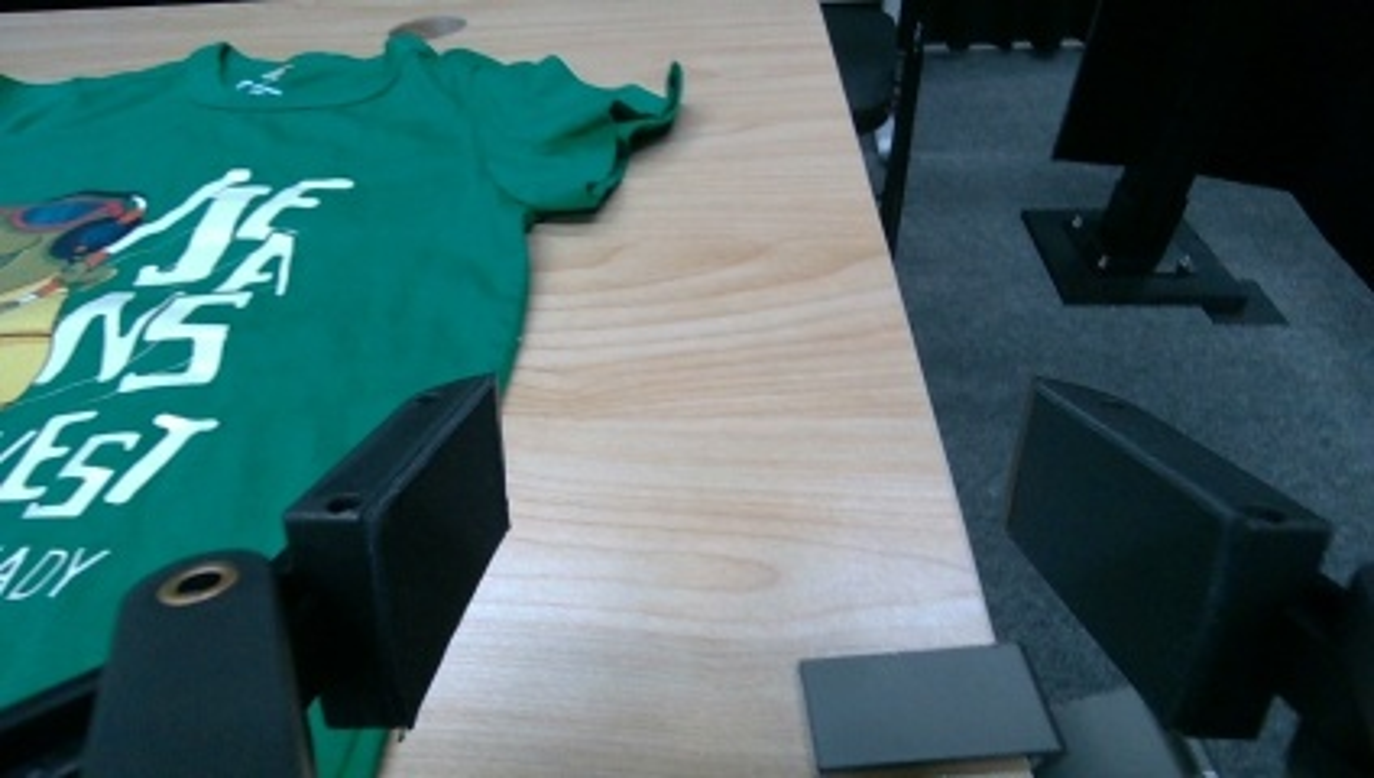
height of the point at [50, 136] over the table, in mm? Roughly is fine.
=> 0 millimeters
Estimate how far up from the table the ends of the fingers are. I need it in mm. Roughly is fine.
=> 56 millimeters
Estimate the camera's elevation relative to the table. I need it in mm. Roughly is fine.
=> 140 millimeters
